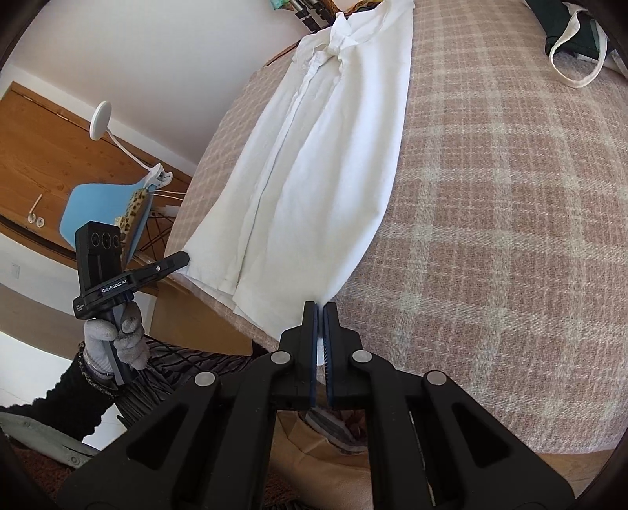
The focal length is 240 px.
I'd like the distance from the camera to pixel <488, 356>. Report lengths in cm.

Approximately 8.3 cm

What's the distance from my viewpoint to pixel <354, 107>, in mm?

Approximately 188 mm

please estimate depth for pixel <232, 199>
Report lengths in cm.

Approximately 27.1 cm

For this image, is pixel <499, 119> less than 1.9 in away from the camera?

No

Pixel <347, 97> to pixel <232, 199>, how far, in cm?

Approximately 17.2 cm

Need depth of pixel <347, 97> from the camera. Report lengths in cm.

Approximately 20.4 cm

